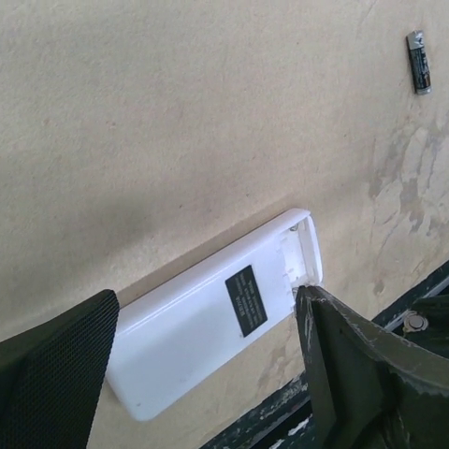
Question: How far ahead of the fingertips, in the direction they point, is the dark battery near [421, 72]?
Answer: 18.1 cm

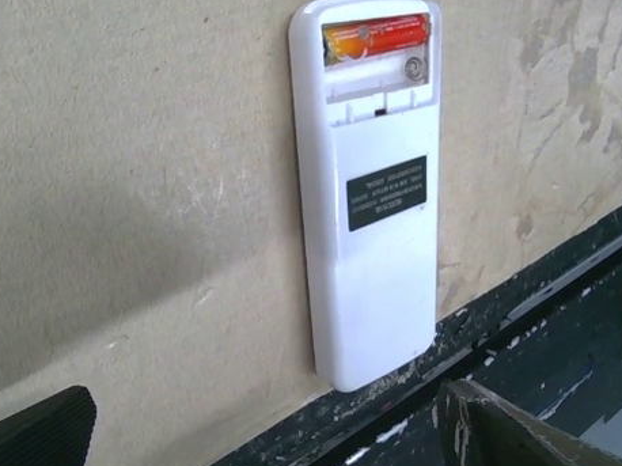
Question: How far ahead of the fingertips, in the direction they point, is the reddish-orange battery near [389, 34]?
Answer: 9.9 cm

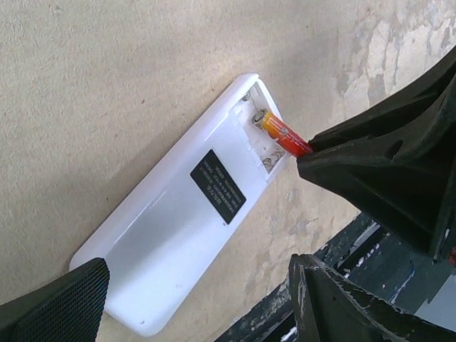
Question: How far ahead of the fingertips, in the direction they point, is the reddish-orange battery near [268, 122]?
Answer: 8.2 cm

